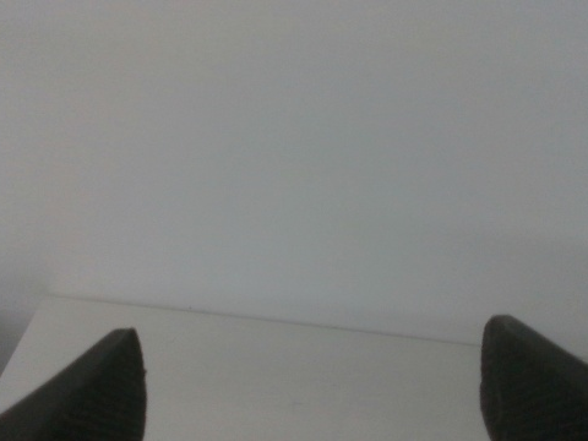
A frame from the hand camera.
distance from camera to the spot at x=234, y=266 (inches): 25.3
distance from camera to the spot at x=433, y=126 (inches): 21.8
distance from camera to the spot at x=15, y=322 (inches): 27.0
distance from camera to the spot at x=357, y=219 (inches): 24.2
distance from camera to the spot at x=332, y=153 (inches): 22.4
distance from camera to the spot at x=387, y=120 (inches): 21.7
